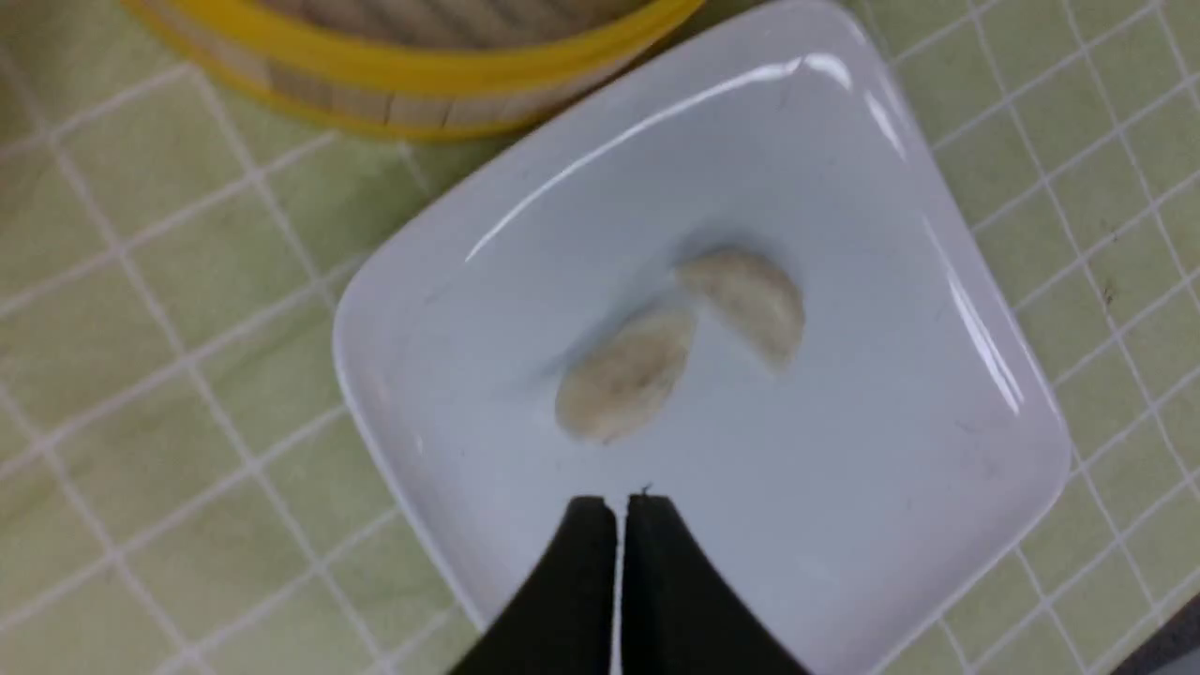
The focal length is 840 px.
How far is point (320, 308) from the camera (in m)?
0.294
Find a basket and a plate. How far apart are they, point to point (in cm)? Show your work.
Basket: at (414, 68), depth ≈ 23.7 cm
Plate: at (860, 472), depth ≈ 34.8 cm
Gap in the image plane ≈ 20.4 cm
Depth gap = 34.8 - 23.7 = 11.1 cm
Distance = √(gap in the image plane² + depth gap²) = √(20.4² + 11.1²) = 23.2 cm
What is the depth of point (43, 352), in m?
0.270
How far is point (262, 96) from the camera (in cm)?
28.3
